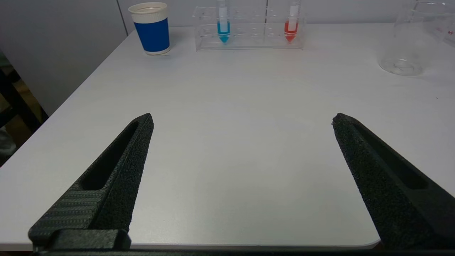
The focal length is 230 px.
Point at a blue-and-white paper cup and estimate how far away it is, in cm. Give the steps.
Pixel: (149, 12)
Endpoints: (136, 29), (168, 27)
Size in the image = sqrt((168 - 136)^2 + (29 - 27)^2) = 32 px
True size: about 6.5 cm
Depth = focal length * true size / size in the image = 230 * 6.5 / 32 = 46.7 cm
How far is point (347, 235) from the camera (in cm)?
20.3
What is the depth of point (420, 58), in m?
0.393
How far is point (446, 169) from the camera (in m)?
0.254
